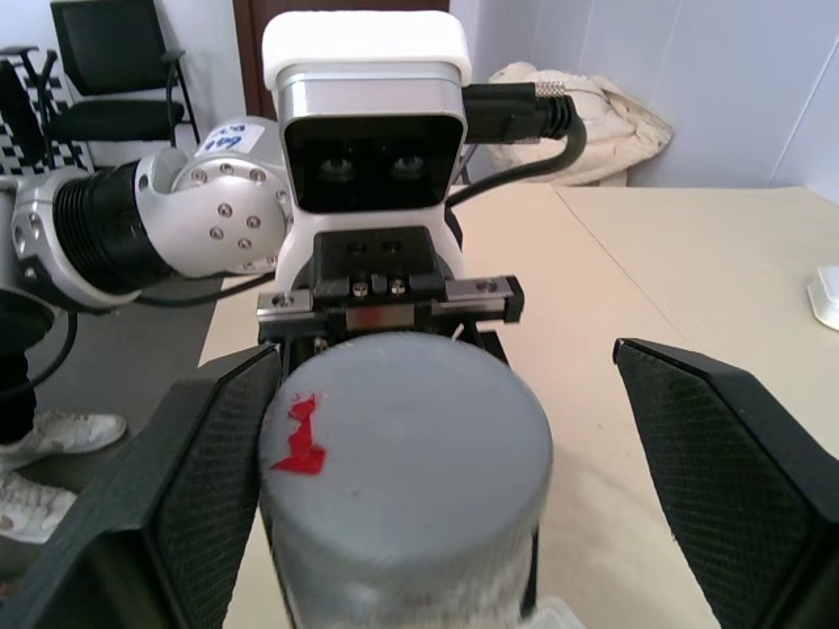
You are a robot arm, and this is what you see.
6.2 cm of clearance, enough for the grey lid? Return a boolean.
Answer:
True
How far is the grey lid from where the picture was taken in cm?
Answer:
8.5
